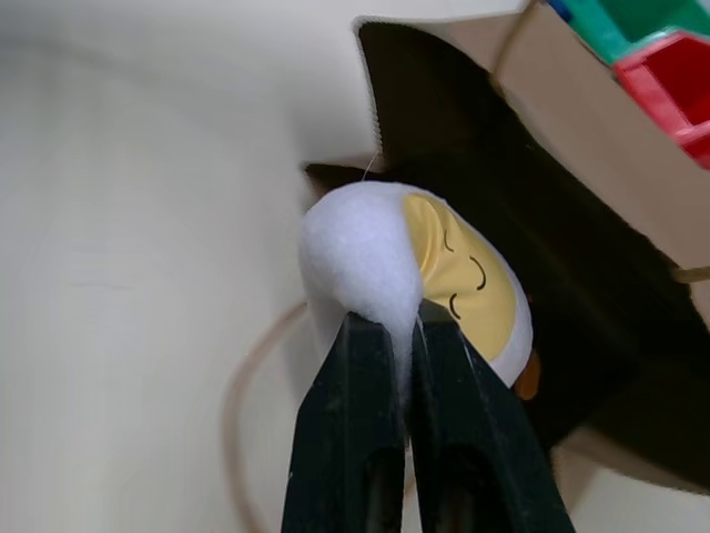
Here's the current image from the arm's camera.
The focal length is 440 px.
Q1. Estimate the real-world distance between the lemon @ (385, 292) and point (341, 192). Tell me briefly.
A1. I don't see a lemon.

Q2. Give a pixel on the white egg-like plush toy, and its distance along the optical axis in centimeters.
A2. (444, 261), 11.0 centimetres

